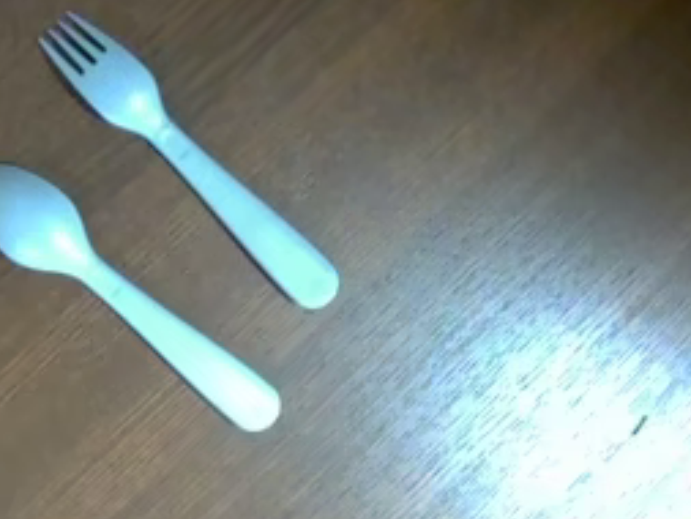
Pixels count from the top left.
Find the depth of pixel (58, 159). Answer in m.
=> 0.344 m
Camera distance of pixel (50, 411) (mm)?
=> 353 mm
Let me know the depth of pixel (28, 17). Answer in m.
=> 0.336 m
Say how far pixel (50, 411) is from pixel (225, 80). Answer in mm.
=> 155 mm
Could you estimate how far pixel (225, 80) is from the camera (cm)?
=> 36.3 cm
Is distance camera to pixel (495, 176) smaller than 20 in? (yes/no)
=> yes
